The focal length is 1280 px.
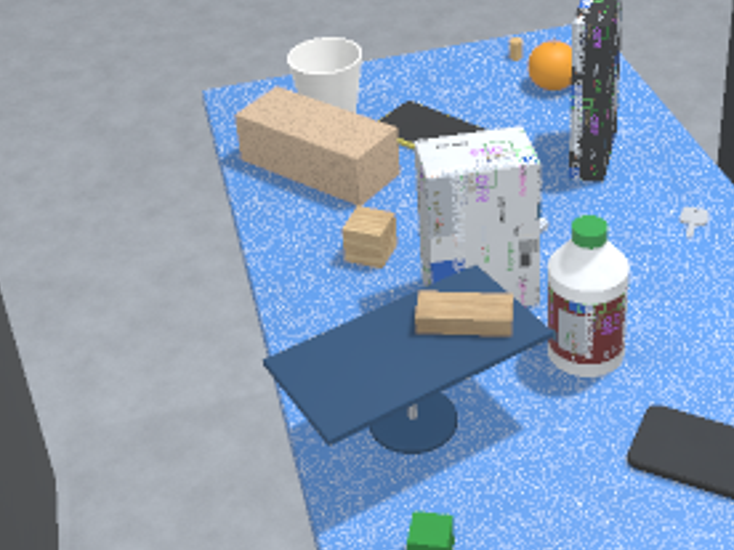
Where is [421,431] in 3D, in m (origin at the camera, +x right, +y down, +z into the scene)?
(0.046, 0.130, 1.085)

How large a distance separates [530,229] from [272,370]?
0.914 ft

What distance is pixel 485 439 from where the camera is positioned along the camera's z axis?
108.4cm

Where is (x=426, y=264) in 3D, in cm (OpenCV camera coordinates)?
(5.6, -1.0, 119.8)

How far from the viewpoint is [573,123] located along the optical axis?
4.338 ft

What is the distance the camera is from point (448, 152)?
113.4 cm

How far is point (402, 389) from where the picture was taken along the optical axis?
1010mm

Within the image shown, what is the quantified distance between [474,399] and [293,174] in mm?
389

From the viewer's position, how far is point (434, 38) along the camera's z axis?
290.1cm

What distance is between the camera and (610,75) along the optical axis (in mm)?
1297

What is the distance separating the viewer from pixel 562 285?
108.2 cm

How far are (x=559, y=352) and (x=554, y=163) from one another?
324mm

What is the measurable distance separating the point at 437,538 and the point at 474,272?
9.77 inches

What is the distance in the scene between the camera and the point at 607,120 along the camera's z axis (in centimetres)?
132.3

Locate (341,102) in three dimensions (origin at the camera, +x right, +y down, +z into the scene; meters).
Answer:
(-0.029, -0.198, 1.457)

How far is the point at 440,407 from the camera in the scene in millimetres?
1105
